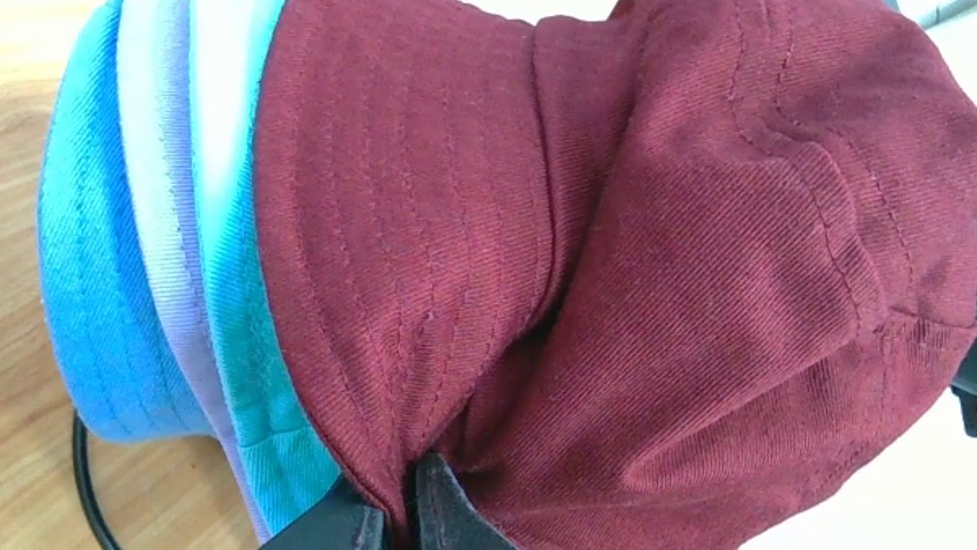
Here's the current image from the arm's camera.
For this image, determine the depth of the dark red hat at [616, 235].
Answer: ~12.1 cm
left shift needed to align gripper with the dark red hat at [616, 235]? (yes/no)
Answer: no
